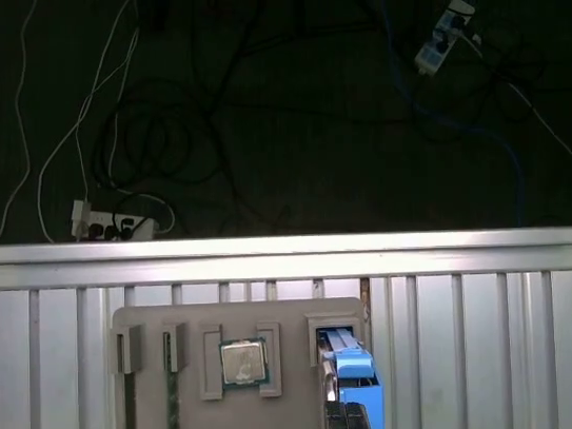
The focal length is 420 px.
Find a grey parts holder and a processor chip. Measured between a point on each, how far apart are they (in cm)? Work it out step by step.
Grey parts holder: at (188, 418), depth ~ 33.8 cm
Processor chip: at (244, 357), depth ~ 32.9 cm
Gap in the image plane ~ 7.1 cm
Depth gap = 33.8 - 32.9 = 0.9 cm
Straight-line distance = sqrt(gap in the image plane**2 + depth gap**2) = sqrt(7.1**2 + 0.9**2) = 7.2 cm
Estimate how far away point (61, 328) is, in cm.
34.4
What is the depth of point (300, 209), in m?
1.177
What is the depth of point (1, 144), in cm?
118.0
